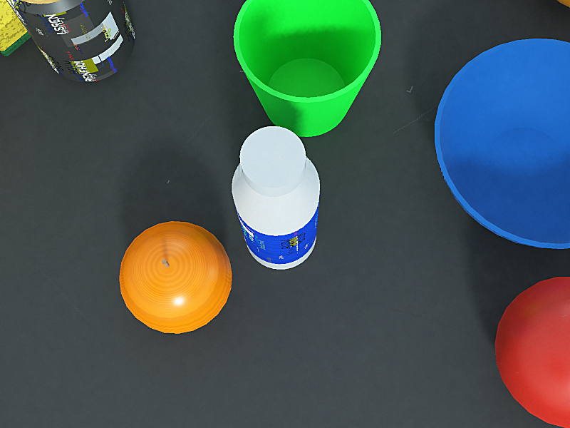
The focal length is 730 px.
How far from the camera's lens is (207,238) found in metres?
0.41

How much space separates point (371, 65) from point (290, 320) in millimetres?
159

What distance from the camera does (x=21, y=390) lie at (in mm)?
438

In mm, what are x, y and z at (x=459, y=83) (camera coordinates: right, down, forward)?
(106, -79, 444)

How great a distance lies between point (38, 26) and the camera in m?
0.42

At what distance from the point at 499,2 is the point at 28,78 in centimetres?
32.8

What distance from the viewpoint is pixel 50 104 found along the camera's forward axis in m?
0.49

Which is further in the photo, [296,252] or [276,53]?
[276,53]

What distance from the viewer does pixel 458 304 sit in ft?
1.47

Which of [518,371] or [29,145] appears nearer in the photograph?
[518,371]

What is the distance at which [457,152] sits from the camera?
1.510 ft

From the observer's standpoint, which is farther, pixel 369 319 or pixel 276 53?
pixel 276 53

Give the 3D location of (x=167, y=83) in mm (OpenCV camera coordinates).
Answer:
(-79, -88, 495)

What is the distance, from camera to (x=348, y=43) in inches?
18.08

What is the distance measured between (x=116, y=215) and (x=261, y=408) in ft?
0.50

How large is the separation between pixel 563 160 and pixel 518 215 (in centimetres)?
4.9

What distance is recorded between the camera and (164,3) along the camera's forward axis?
51.3 cm
